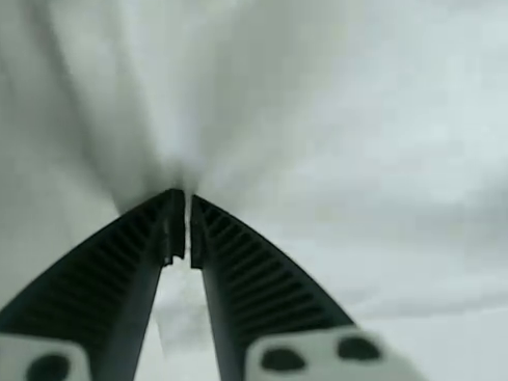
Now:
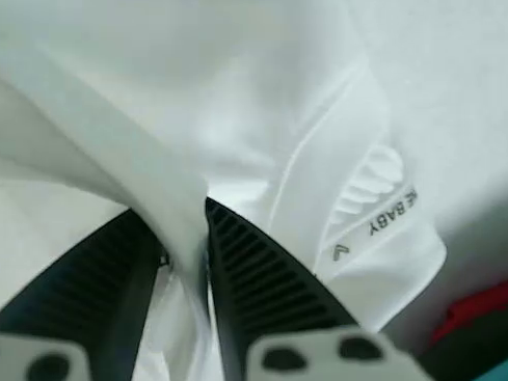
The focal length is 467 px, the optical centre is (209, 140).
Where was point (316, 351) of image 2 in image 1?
on the gripper
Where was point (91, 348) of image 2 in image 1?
on the gripper
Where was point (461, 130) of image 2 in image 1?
out of view
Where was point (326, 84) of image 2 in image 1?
out of view
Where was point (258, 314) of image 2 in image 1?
on the gripper
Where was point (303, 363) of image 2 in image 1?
on the gripper
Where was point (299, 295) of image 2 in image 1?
on the gripper
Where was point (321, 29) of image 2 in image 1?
out of view
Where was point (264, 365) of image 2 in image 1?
on the gripper
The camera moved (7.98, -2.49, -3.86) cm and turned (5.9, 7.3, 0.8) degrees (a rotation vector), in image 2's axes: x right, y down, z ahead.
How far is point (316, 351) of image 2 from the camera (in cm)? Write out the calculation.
Same point in image 1: it moves with the camera, so can't triangulate
Depth by eye ≈ 7.4 cm
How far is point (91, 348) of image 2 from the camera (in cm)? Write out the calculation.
Same point in image 1: it moves with the camera, so can't triangulate
Depth by eye ≈ 8.0 cm
